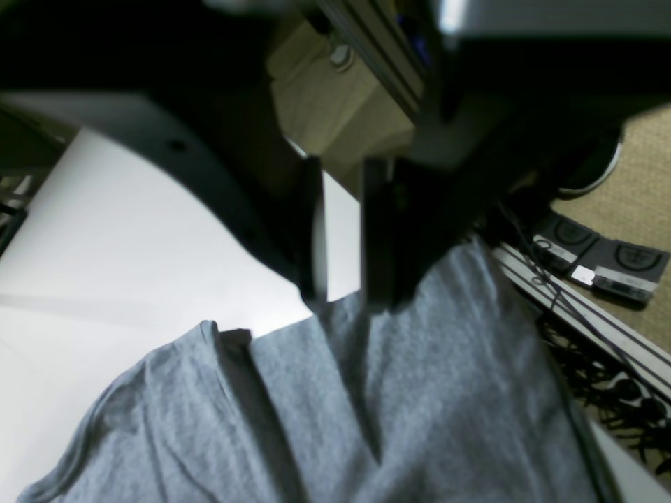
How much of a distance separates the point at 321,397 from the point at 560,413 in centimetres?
11.8

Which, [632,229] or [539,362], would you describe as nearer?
[539,362]

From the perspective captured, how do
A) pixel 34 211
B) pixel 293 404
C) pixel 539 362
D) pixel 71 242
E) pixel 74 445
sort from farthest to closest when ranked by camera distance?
pixel 34 211 > pixel 71 242 > pixel 74 445 > pixel 293 404 > pixel 539 362

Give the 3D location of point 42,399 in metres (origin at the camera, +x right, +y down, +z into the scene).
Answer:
(-0.335, 0.171, 0.445)

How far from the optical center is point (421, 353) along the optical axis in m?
0.185

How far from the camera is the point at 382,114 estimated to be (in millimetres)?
1470

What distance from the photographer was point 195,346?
0.302 meters

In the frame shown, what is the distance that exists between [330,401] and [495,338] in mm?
95

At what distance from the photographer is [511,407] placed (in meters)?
0.154

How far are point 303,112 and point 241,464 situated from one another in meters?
1.792

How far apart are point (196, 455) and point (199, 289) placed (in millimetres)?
130

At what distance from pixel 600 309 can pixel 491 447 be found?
2.593ft

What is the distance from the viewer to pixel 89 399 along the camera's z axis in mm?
378

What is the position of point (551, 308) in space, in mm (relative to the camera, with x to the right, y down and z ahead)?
(475, 125, 813)

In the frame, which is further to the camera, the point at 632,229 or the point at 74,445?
the point at 632,229

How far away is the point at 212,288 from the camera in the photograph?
32.0cm

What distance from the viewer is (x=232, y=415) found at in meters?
0.246

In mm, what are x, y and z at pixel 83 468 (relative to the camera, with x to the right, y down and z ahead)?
(-221, 190, 338)

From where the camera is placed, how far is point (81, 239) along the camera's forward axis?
0.559 m

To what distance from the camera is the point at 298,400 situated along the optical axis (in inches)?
8.71

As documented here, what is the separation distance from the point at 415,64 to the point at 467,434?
646mm

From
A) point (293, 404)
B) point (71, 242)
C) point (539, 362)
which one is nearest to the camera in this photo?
point (539, 362)

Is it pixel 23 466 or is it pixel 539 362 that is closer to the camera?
pixel 539 362
